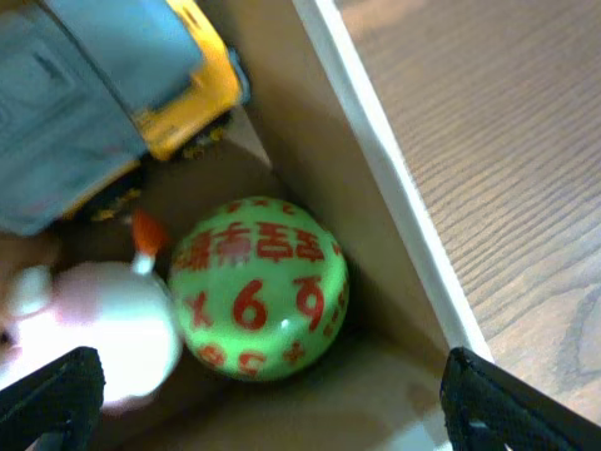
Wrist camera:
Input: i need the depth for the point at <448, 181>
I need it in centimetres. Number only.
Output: 22.2
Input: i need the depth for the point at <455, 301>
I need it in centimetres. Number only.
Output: 10.0
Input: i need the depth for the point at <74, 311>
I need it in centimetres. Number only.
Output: 12.6
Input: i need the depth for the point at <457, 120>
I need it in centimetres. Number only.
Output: 22.4
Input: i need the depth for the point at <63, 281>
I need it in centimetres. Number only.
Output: 13.1
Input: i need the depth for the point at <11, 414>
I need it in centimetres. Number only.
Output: 6.4
